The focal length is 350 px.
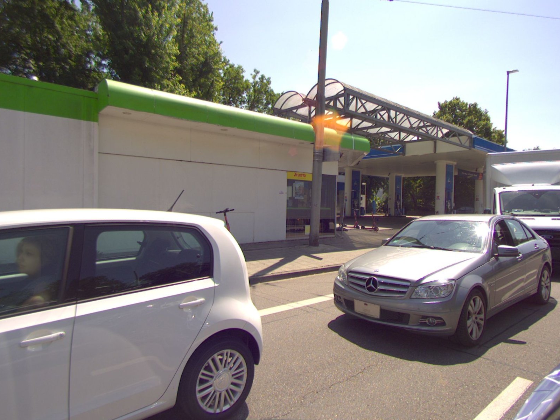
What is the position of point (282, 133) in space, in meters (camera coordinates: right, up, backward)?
(0.08, 2.26, -10.57)

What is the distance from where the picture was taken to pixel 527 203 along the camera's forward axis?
995 cm

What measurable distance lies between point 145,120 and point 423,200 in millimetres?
45970

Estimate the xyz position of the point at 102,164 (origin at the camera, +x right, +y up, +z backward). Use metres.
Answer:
(-4.34, 1.06, -8.43)

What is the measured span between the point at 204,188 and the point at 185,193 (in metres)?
0.62

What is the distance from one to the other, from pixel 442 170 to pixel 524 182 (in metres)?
17.2

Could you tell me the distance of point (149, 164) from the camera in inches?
362

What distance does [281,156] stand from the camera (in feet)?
39.5

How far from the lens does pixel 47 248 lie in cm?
211

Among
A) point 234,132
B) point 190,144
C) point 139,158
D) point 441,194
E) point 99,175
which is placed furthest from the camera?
point 441,194

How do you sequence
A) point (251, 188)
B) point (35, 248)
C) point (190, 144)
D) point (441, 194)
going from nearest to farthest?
point (35, 248) → point (190, 144) → point (251, 188) → point (441, 194)

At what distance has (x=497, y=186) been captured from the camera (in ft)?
36.7

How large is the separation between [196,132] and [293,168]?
3.82 m

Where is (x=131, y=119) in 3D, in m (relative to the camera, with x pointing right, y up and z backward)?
(-3.82, 2.23, -8.83)

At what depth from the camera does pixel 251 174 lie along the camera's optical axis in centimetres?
1132

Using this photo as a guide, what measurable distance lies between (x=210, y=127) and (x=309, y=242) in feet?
16.4

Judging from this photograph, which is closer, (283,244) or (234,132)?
(234,132)

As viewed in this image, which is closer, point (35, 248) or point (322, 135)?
point (35, 248)

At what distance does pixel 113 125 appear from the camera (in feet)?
28.0

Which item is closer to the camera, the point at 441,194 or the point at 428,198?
the point at 441,194

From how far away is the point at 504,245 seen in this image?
5.27m

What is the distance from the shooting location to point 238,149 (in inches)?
430

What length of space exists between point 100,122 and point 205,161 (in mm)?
2889
